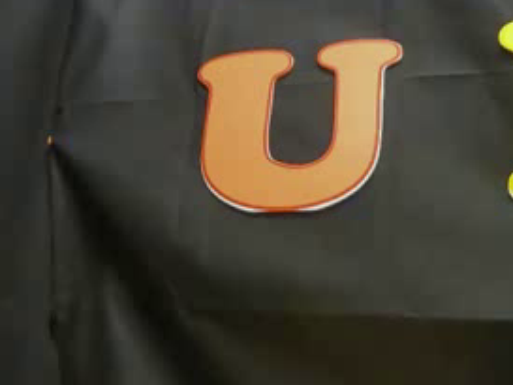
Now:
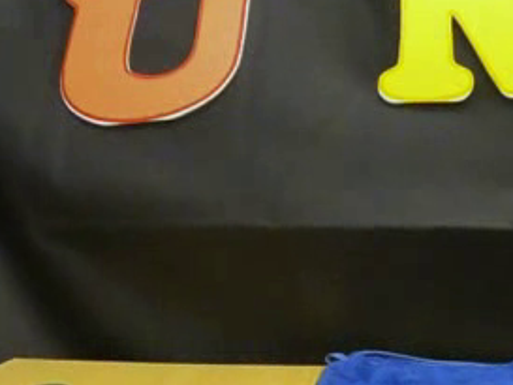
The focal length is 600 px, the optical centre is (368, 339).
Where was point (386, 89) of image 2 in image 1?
out of view
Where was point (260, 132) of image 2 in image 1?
[399, 225]
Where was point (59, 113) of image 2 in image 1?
[202, 196]
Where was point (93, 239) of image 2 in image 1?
[240, 318]
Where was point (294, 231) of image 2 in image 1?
[435, 320]
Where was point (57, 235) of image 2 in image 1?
[203, 312]
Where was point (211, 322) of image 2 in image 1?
out of view
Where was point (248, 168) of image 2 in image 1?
[392, 259]
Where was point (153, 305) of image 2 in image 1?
[299, 381]
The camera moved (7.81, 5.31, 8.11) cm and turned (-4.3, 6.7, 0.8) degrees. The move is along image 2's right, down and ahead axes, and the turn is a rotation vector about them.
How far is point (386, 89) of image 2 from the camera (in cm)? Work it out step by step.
Match in image 1: out of view, so can't triangulate
Depth ≈ 62.4 cm
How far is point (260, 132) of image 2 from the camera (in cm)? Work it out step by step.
Match in image 1: (399, 225)
Lens distortion: too large to triangulate
Depth ≈ 64.5 cm
